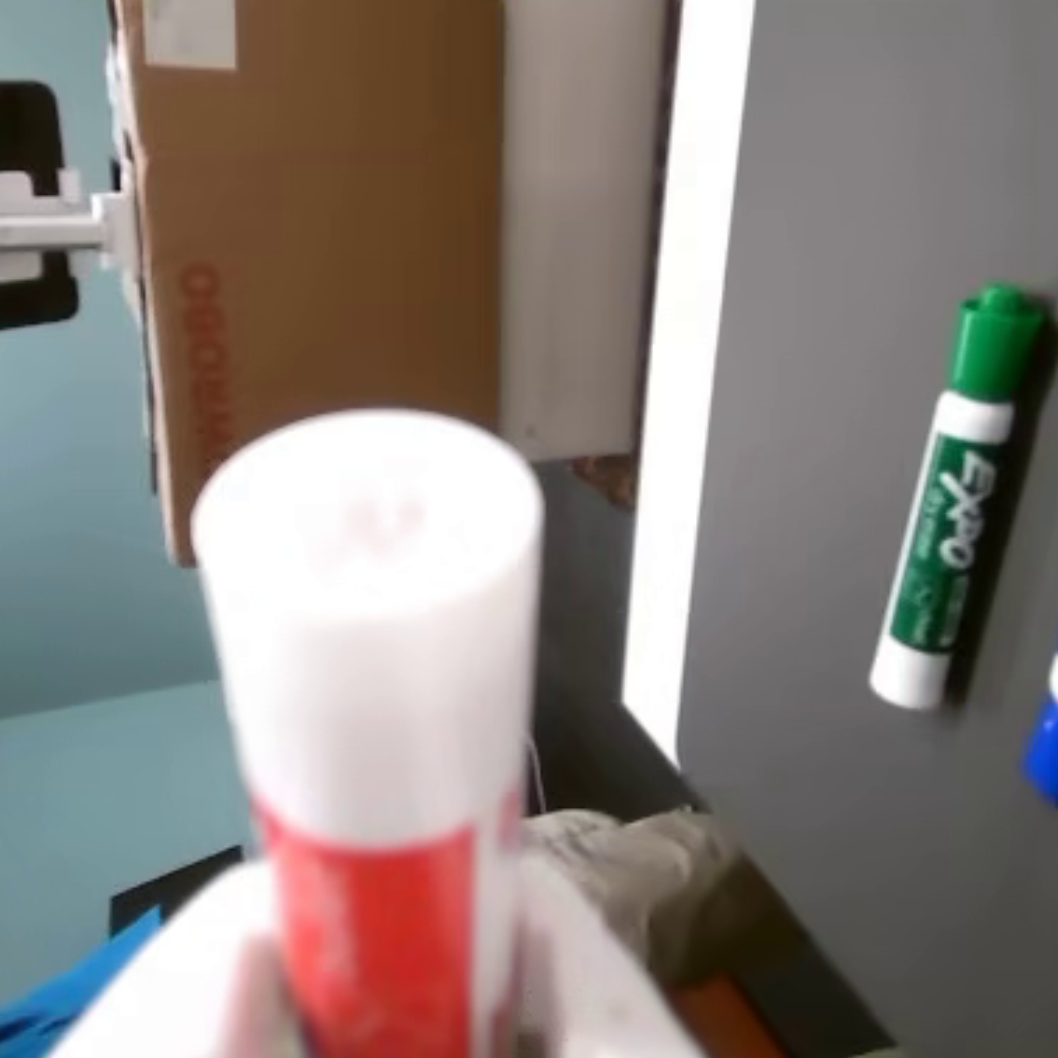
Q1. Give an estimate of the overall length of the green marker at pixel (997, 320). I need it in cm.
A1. 11.9

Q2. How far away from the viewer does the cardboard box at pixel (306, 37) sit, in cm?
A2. 59.8

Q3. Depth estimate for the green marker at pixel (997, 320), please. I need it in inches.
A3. 9.3

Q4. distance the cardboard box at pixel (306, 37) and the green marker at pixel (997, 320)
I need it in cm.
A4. 46.6

